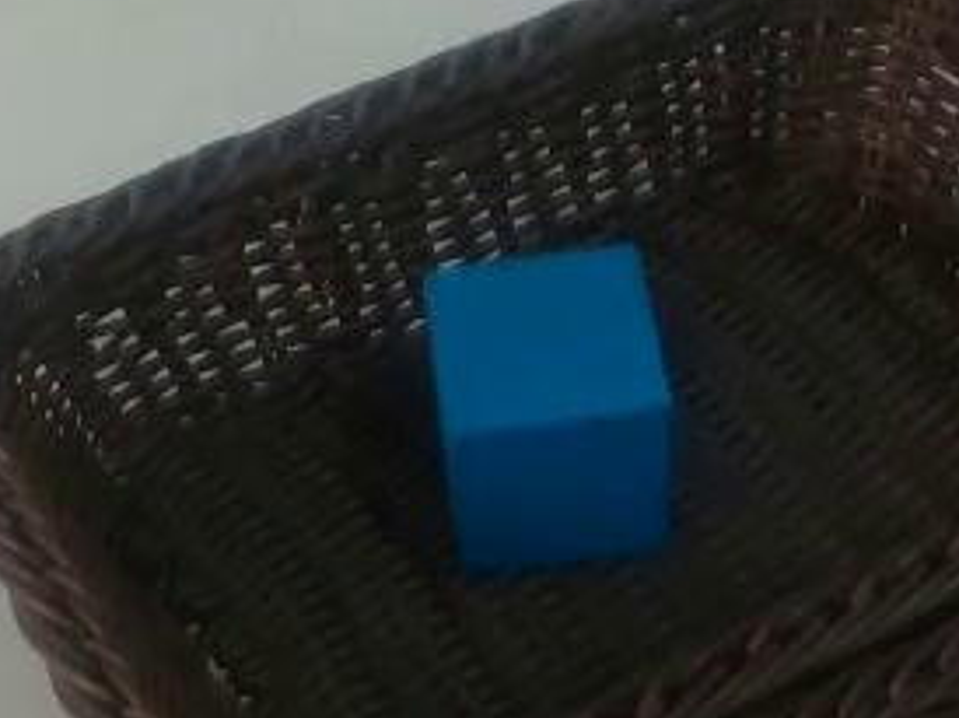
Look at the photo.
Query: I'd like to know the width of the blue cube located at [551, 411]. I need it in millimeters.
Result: ~50 mm.
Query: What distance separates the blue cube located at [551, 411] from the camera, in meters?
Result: ~0.459 m.
